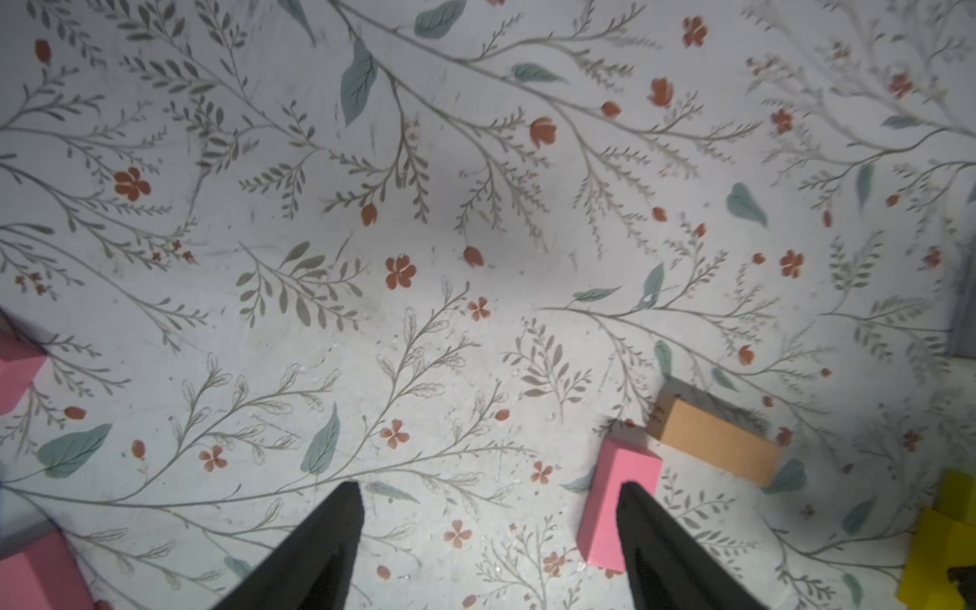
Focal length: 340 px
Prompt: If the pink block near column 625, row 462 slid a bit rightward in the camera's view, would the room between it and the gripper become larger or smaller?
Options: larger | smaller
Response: larger

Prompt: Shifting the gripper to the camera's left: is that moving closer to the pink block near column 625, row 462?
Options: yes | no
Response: no

